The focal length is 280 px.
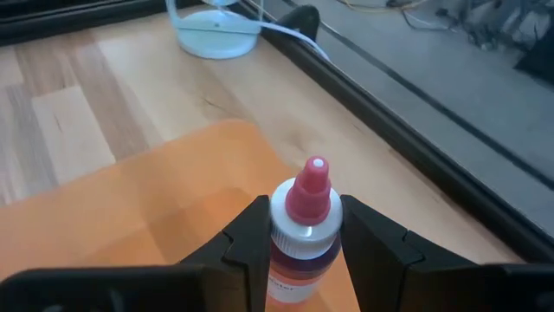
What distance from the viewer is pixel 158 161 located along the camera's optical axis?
0.803 ft

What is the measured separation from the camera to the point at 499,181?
1375mm

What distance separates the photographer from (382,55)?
6.508 ft

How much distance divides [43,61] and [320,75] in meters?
0.31

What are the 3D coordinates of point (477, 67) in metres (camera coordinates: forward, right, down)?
(1.976, 1.417, -0.637)

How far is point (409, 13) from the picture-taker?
2.41m

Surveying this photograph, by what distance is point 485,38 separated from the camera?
221.7 centimetres

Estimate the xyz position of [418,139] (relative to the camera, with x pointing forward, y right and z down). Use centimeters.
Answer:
(27.1, 13.6, -1.7)

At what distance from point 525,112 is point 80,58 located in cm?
224.7

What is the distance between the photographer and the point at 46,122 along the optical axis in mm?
259

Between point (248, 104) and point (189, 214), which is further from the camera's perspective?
point (248, 104)

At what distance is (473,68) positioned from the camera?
195.7 centimetres

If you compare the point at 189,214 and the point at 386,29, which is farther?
the point at 386,29

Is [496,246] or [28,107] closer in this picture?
[496,246]

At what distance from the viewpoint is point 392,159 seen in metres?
0.27

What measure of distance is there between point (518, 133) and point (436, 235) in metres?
1.86

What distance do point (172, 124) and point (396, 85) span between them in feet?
5.91

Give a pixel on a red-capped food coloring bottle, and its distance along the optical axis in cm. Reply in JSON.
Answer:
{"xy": [302, 227], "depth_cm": 9.6}
